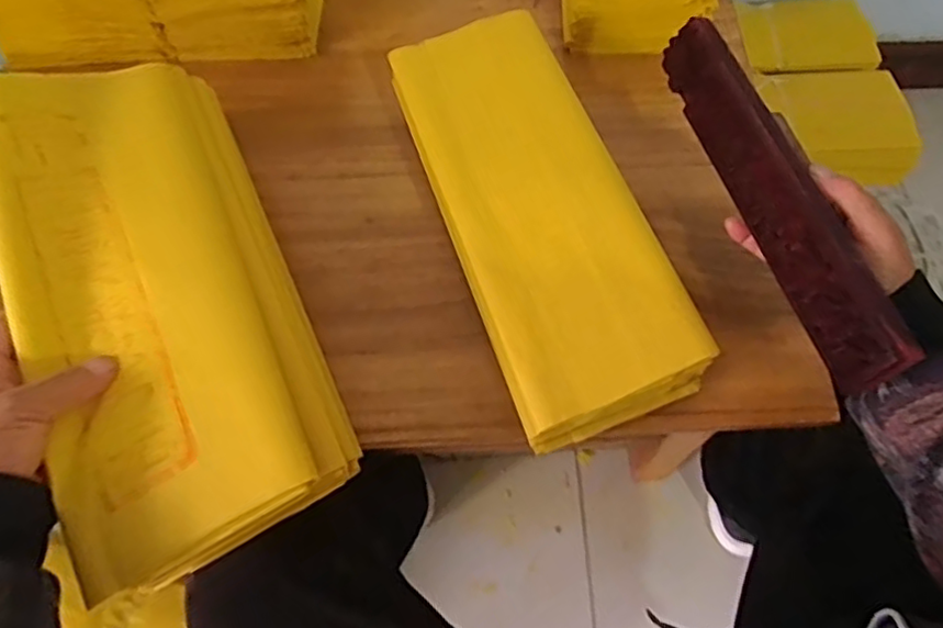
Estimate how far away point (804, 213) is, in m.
0.391
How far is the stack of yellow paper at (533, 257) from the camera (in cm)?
50.4
